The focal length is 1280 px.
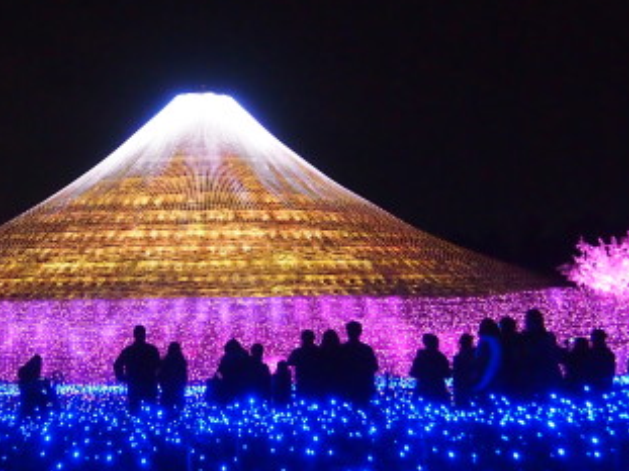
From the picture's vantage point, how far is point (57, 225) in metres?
30.9

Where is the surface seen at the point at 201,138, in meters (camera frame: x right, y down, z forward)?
(-3.05, -2.62, 34.41)

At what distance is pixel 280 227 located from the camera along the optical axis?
30299mm

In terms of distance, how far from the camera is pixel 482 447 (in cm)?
1071

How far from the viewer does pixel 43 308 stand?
65.9 ft

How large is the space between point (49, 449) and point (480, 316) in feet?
34.0

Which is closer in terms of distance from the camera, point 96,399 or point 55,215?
point 96,399

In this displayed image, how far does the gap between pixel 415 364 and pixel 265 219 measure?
18.1 meters

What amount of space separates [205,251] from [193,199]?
2.83 meters

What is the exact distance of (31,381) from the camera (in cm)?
1310

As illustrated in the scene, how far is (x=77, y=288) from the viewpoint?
2699 centimetres

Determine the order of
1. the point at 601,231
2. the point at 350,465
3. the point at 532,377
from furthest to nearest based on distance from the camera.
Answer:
the point at 601,231 > the point at 532,377 > the point at 350,465

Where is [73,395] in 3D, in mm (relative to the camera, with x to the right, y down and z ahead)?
(-3290, 2188, 17436)

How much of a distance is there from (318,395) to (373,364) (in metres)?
0.59

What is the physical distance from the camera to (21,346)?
19.6m

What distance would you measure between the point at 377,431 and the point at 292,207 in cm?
2070

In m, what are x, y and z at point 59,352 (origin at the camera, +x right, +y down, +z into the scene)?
(-3.88, 1.79, 19.38)

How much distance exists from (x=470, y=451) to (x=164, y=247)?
62.6 ft

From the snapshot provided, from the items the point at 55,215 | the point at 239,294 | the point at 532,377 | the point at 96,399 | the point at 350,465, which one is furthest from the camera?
the point at 55,215

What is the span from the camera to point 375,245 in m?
30.6

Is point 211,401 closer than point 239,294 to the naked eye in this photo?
Yes

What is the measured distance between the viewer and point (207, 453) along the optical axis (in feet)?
35.8

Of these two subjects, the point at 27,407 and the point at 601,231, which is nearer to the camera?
the point at 27,407
